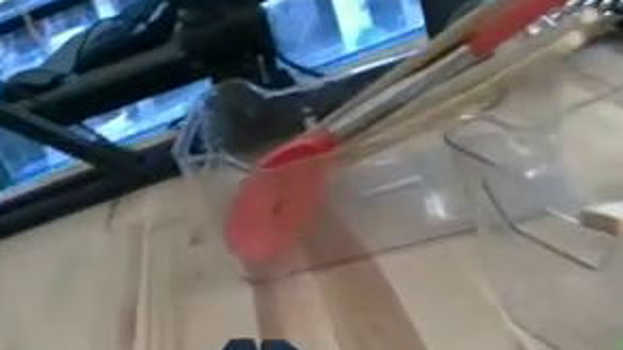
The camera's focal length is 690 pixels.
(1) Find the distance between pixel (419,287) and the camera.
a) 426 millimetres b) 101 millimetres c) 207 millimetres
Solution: a)
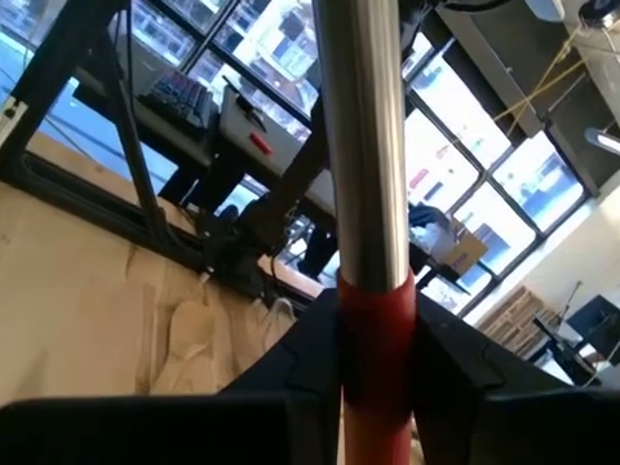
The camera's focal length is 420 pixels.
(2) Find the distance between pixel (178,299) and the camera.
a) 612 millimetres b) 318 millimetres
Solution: a)
